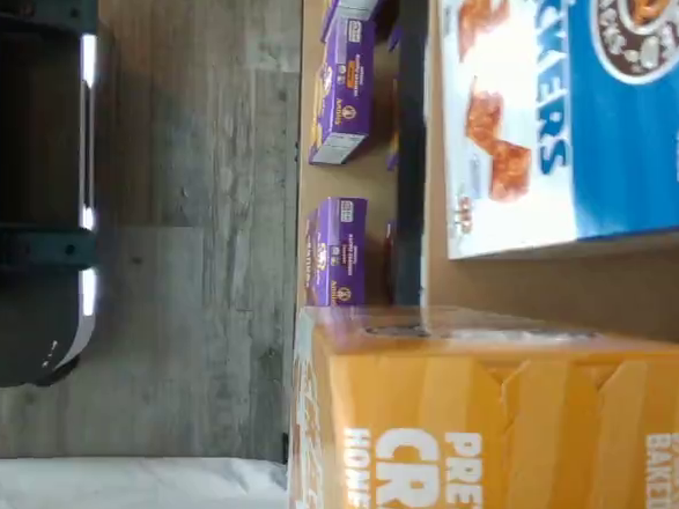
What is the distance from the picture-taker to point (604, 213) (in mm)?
217

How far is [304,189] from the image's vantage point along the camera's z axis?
1015 mm

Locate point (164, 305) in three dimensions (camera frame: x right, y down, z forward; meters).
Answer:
(-0.261, 0.077, 1.040)

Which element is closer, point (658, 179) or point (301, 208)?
point (658, 179)

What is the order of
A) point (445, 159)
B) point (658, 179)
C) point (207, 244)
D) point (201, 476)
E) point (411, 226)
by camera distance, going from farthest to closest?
1. point (207, 244)
2. point (201, 476)
3. point (411, 226)
4. point (445, 159)
5. point (658, 179)

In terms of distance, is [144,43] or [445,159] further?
[144,43]

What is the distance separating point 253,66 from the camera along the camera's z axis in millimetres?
1090

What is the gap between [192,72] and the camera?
3.522ft

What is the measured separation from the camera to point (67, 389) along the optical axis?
1.009 metres

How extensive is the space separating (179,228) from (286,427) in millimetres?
342

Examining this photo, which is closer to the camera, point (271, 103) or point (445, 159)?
point (445, 159)

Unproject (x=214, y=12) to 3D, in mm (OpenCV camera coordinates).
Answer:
(-192, -372, 1086)

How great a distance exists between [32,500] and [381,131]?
0.714 meters

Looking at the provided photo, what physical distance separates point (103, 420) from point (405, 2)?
802mm

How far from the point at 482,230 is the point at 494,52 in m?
0.077

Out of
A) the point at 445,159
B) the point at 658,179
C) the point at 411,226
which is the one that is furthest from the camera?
the point at 411,226

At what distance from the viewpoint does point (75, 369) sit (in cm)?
101.4

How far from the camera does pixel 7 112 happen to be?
2.316ft

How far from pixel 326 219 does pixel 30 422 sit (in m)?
0.536

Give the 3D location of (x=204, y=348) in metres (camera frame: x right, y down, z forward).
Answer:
(-0.204, 0.142, 1.046)

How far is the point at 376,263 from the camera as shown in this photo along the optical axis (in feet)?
3.362

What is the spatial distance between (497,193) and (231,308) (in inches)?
31.54

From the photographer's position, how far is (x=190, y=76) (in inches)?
42.22
